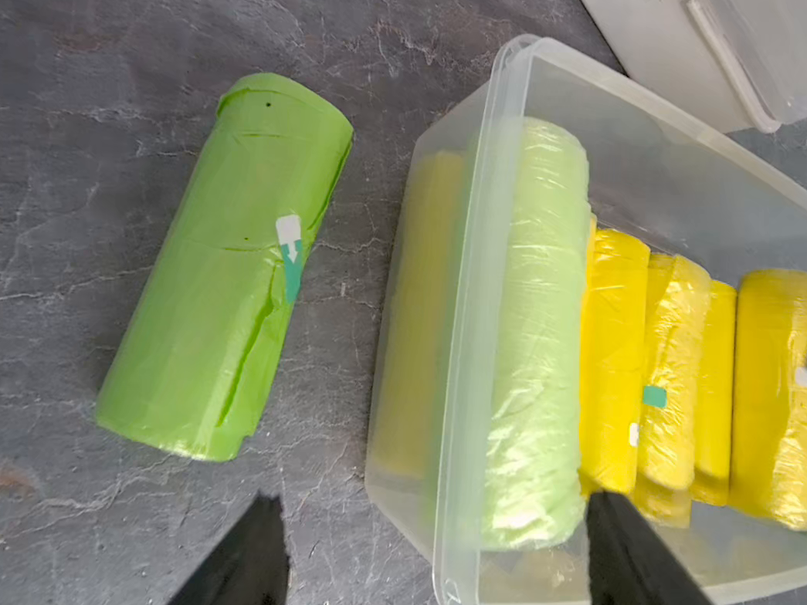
The breadth of the green roll located at column 188, row 380 is about 47 mm.
The distance from the camera to the green roll located at column 188, row 380 is 161 mm.
The vector from the green roll located at column 188, row 380 to the storage box located at column 678, row 187 has a length of 269 mm.
